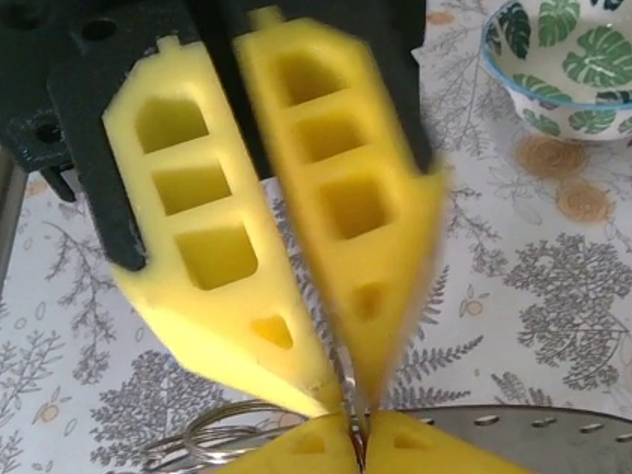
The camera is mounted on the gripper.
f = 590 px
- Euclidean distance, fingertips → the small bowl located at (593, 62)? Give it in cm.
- about 34.2 centimeters
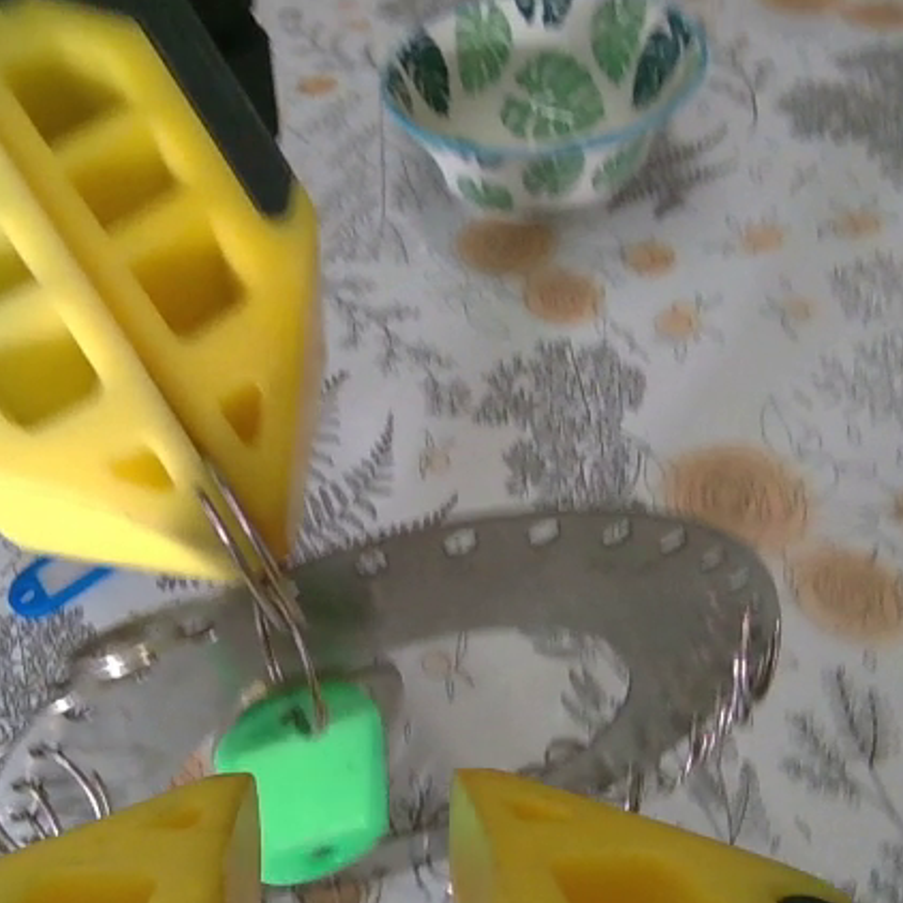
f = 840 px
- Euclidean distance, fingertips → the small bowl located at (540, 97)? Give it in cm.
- about 35.8 centimeters
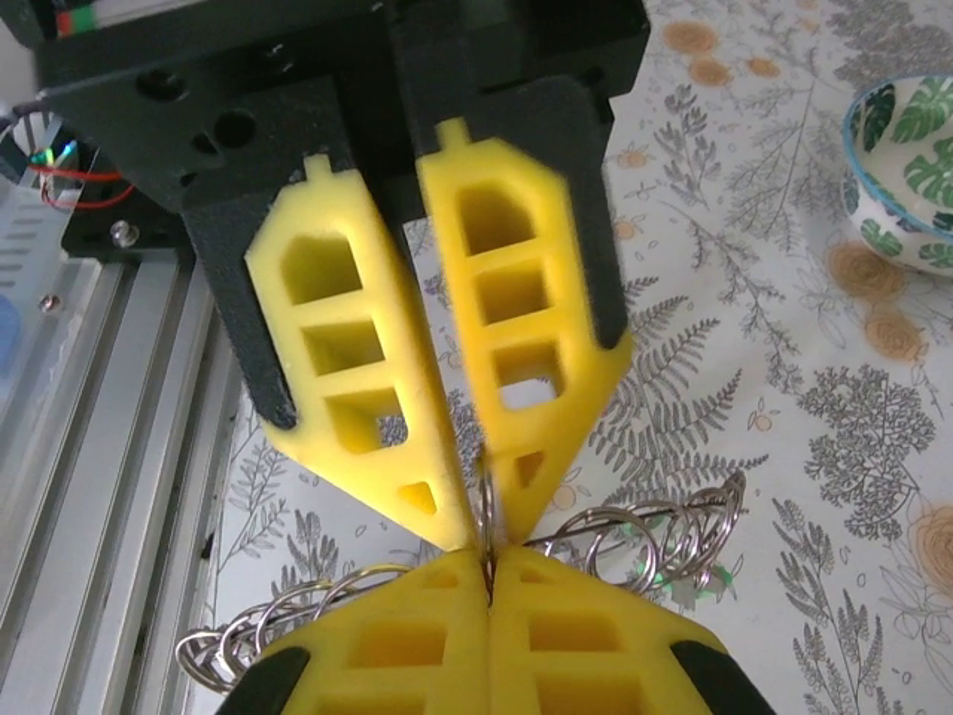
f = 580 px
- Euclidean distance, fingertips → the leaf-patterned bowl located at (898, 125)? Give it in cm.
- about 35.6 centimeters
